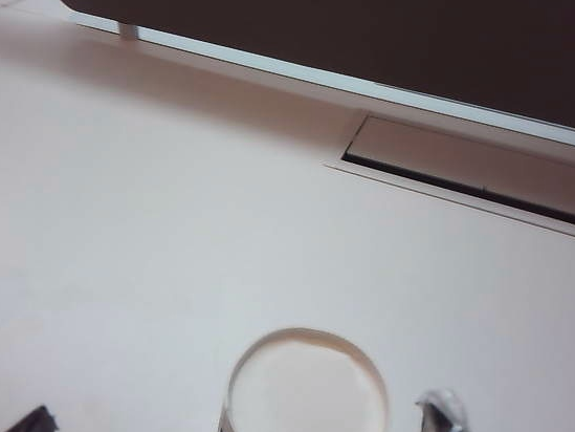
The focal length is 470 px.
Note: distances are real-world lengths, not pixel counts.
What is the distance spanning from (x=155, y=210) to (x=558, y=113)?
37.8 centimetres

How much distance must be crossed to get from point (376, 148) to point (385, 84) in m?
0.09

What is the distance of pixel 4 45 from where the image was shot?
550 mm

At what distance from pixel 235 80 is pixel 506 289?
0.36 m

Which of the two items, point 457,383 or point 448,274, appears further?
point 448,274

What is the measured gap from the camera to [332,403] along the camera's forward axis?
0.15 metres

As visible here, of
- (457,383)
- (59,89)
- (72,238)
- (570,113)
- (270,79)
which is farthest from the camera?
(270,79)

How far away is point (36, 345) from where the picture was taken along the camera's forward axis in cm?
25.7

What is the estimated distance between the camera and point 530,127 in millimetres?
496

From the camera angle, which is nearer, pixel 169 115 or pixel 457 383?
pixel 457 383

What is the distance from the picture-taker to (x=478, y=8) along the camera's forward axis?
0.42 m

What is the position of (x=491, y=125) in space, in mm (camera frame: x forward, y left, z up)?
(496, -210, 93)

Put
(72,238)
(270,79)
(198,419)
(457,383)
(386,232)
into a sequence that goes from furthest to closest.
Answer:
(270,79)
(386,232)
(72,238)
(457,383)
(198,419)

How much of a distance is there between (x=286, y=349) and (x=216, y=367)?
0.334 feet

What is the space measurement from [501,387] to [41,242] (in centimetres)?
29.6

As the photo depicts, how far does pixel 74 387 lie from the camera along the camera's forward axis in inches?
9.46

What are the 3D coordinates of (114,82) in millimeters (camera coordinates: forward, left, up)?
(501, 181, 140)

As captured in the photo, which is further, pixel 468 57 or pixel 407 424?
pixel 468 57

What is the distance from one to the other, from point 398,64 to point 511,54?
0.10 metres

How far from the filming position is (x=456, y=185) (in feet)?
1.34

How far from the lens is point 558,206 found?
39.8 cm

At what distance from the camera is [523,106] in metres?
0.46

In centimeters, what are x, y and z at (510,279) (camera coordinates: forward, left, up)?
(32.7, -15.2, -4.3)
